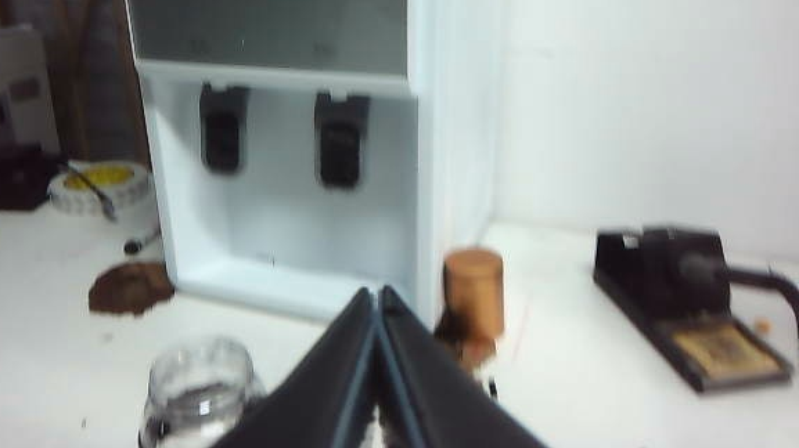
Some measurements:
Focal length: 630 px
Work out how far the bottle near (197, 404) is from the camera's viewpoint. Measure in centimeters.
The camera is 27.6 cm from the bottle near (197, 404).
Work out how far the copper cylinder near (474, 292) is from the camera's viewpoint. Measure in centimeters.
The camera is 49.1 cm from the copper cylinder near (474, 292).
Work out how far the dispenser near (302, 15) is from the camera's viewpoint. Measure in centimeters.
The camera is 43.2 cm from the dispenser near (302, 15).
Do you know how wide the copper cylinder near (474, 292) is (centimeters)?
Just about 4.5 cm.
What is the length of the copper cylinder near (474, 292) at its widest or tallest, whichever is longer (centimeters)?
Looks like 7.1 cm.
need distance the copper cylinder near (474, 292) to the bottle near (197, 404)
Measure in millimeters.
Looks like 268 mm.
